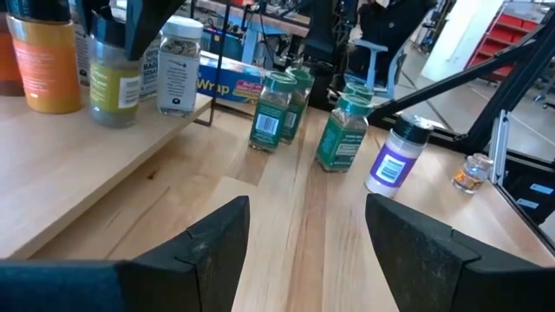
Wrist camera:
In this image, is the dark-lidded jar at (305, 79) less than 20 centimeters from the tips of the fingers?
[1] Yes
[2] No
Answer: [2]
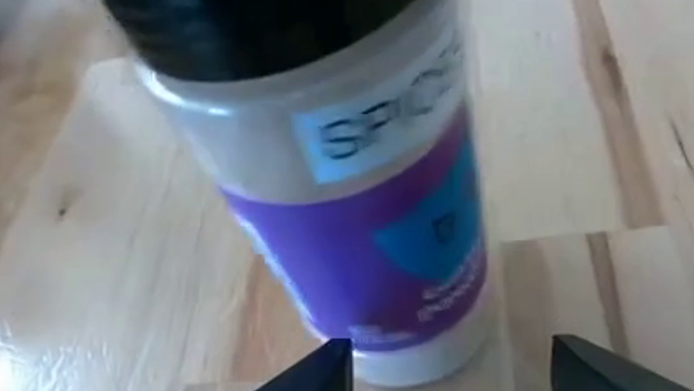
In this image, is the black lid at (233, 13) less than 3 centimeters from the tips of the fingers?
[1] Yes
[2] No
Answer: [2]
